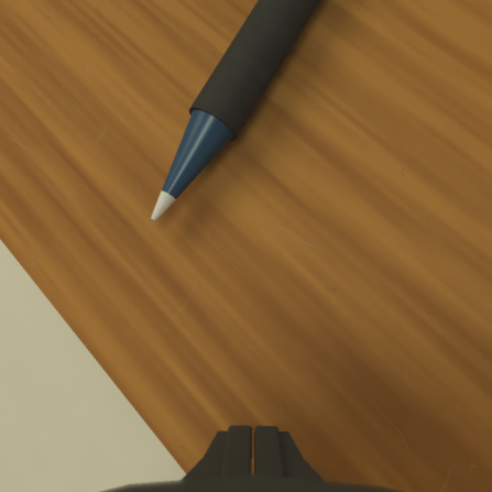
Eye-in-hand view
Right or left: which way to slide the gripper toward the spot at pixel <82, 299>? Hmm, left.
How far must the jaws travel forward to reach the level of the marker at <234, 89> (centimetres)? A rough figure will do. 3 centimetres more.
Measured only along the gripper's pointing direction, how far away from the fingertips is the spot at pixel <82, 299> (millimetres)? About 38 millimetres.
